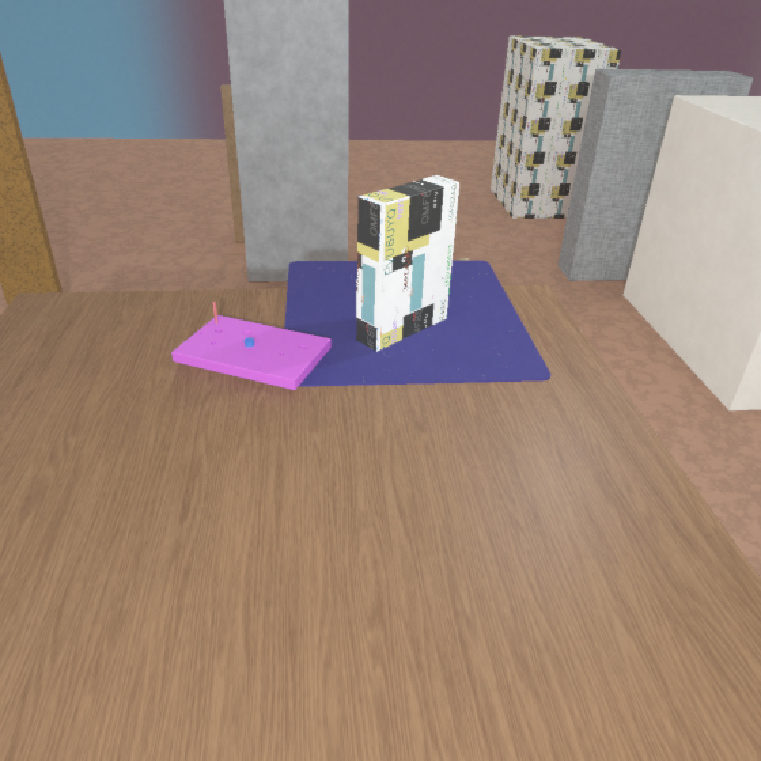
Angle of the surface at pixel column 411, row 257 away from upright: 0 deg
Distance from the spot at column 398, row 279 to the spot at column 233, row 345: 24.9 centimeters
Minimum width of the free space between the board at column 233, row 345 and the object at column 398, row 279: 4.3 centimeters
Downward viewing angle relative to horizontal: 33 deg
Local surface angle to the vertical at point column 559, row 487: 90 deg
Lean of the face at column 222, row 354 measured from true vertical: 90 deg
